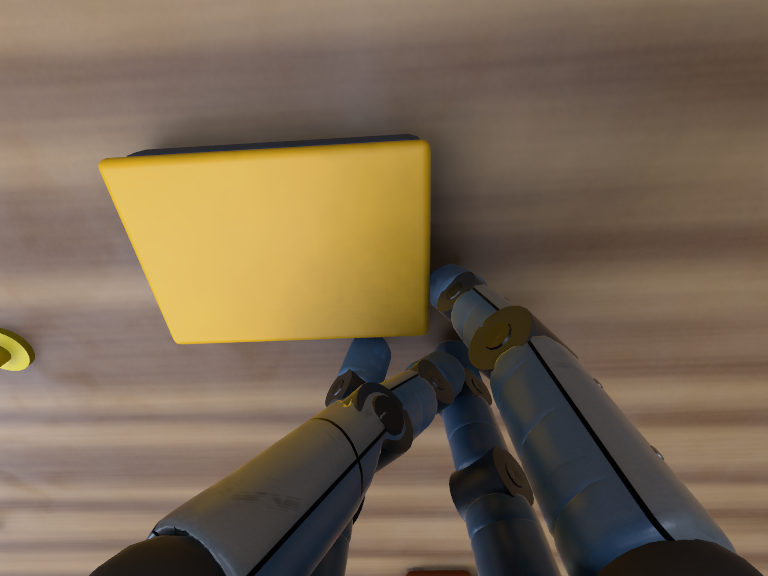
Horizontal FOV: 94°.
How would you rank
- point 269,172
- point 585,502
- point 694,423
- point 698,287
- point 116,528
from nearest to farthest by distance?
point 585,502, point 269,172, point 698,287, point 694,423, point 116,528

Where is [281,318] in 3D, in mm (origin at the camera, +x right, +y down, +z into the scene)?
(-38, 11, 132)

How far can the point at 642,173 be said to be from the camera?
127 millimetres

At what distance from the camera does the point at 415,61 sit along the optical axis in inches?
4.40

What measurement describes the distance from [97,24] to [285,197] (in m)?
0.077

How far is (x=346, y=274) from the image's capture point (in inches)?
4.81

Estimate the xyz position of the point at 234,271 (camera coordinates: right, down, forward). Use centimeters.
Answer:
(-5.1, -0.6, 12.2)

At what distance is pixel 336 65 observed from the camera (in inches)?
4.43

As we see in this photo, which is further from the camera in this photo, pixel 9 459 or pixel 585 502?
pixel 9 459

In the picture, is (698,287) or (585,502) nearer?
(585,502)

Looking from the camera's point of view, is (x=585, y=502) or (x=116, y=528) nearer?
(x=585, y=502)

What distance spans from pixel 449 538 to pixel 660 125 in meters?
0.271

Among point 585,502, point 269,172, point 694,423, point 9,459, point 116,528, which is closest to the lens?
point 585,502

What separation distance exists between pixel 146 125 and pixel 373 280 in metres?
0.094

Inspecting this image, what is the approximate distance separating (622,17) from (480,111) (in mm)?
46

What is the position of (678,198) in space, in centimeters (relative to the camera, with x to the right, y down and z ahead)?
(10.9, -3.3, 13.2)

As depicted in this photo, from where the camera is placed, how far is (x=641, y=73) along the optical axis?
112 millimetres

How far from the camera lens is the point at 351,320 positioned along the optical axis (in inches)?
5.18

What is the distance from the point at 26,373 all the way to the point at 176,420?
7.4 centimetres

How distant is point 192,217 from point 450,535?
0.262 metres

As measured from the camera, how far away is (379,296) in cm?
12.6

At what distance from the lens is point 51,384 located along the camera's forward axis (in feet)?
0.602

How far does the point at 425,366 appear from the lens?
0.113 m
